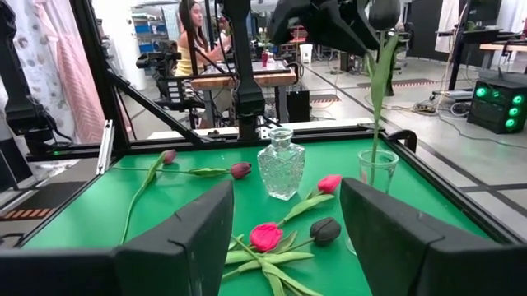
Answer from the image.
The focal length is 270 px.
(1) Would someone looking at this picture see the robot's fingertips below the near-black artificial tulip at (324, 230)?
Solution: No.
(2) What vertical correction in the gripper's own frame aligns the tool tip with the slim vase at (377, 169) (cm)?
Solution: For the arm to point straight at the slim vase at (377, 169), its up/down shift in gripper coordinates is 8 cm down.
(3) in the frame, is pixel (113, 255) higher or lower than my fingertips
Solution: Pixel (113, 255) is lower in the frame.
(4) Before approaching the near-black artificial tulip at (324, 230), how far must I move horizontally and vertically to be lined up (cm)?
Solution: Approximately 8 cm to the right and 19 cm down.
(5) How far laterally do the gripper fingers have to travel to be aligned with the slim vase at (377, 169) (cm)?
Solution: Around 12 cm to the right.
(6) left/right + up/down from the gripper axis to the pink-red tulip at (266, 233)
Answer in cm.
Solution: To center the pink-red tulip at (266, 233) on the tool axis, the gripper moves 1 cm to the left and 20 cm down.
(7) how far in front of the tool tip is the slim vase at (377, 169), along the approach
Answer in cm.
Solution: Approx. 19 cm.
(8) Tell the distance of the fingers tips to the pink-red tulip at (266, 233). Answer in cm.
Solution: I'd put it at 30 cm.
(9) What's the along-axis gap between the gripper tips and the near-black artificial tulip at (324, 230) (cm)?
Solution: 21 cm.
